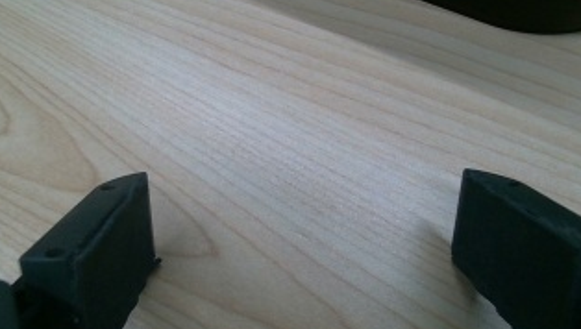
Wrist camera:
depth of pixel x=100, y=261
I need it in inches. 2.6
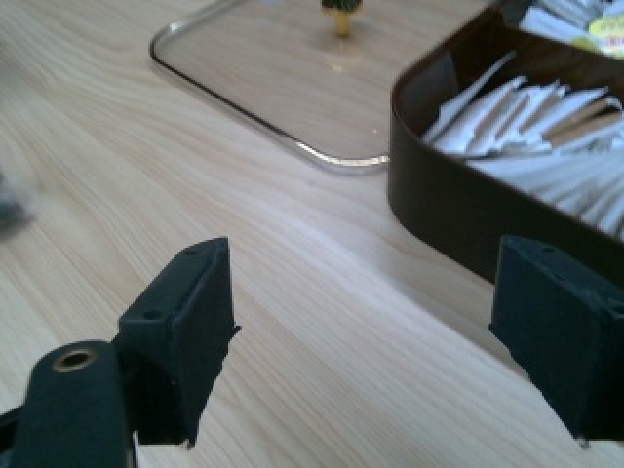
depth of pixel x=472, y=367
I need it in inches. 7.1
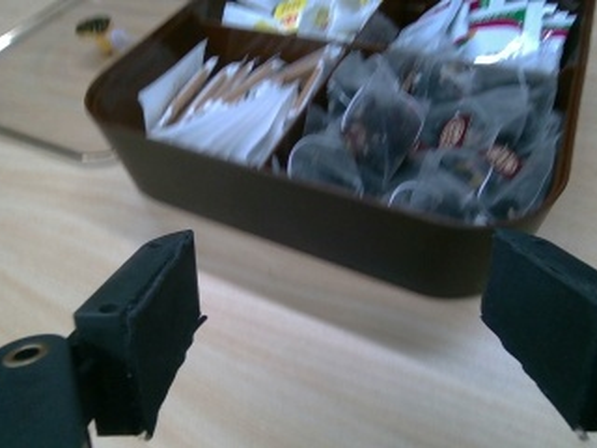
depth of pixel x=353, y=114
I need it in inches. 8.0
